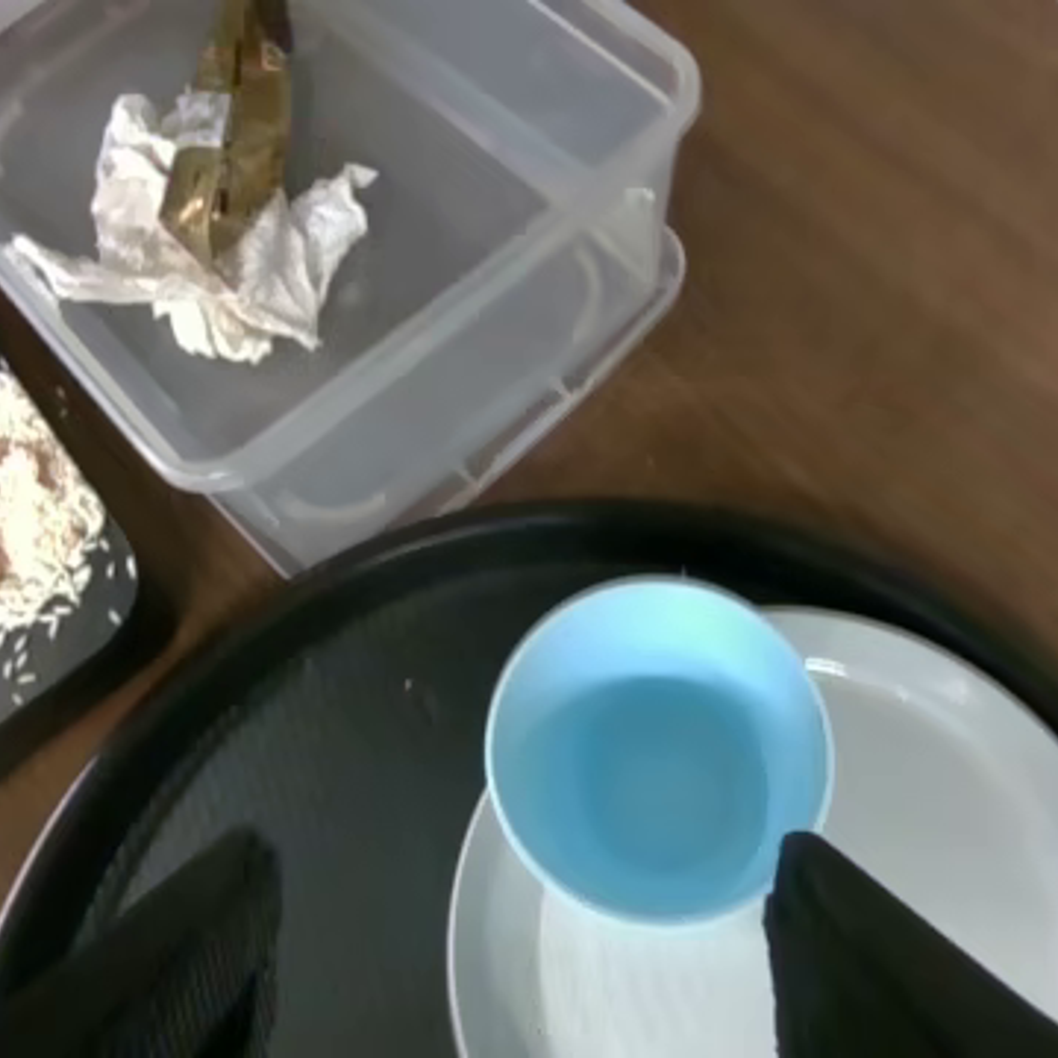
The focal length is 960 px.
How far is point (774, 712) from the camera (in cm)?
22.9
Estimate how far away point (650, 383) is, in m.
0.352
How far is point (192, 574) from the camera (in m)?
0.343
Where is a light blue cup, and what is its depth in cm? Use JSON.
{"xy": [659, 747], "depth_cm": 25.0}
